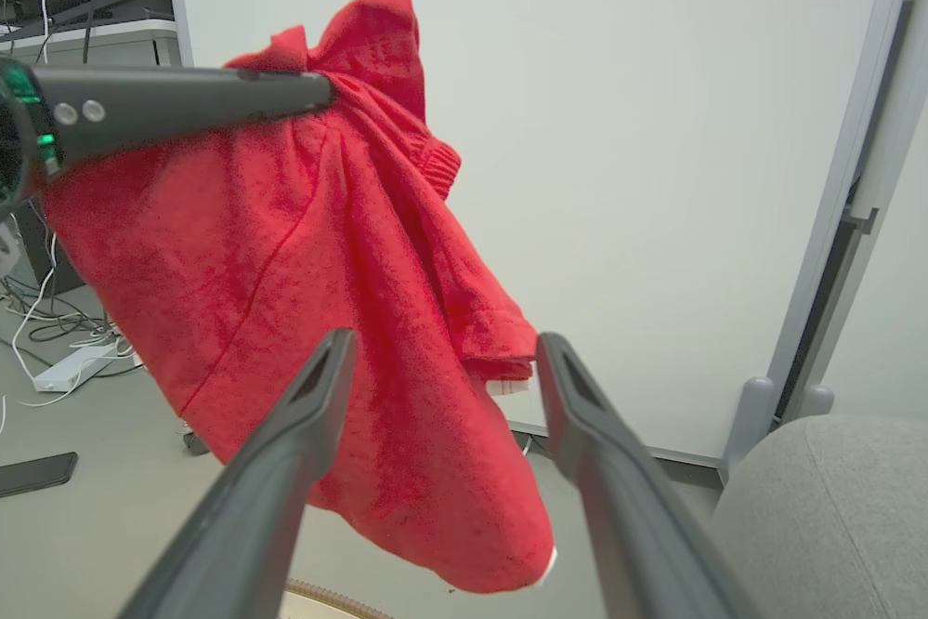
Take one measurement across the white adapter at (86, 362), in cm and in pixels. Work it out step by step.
Actual size ≈ 21.3 cm
Edges: (40, 392), (113, 345)
Size in pixels = √((113 - 40)² + (392 - 345)²) = 87 px
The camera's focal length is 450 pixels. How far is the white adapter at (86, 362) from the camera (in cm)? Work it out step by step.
Depth = focal length × actual size / size in pixels = 450 × 21.3 / 87 = 110.2 cm
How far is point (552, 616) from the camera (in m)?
0.585
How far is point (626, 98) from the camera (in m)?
0.586
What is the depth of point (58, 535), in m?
0.688
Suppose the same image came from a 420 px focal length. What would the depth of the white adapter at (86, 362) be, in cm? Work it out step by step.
Depth = focal length × actual size / size in pixels = 420 × 21.3 / 87 = 102.8 cm
